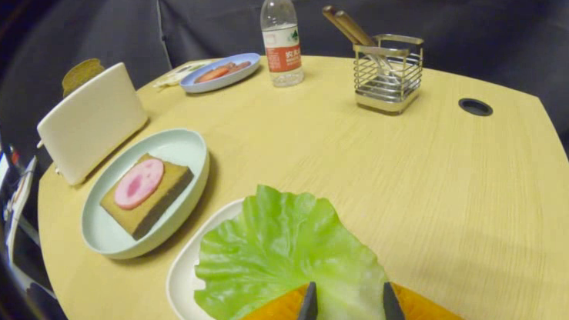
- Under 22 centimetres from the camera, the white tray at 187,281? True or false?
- True.
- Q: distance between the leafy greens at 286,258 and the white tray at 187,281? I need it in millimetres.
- ~91 millimetres.
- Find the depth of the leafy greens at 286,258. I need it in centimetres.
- ~15.6 centimetres.
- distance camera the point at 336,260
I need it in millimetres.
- ~146 millimetres.
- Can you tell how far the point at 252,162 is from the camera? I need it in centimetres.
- ~28.2 centimetres.
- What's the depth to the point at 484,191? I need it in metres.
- ~0.170 metres.
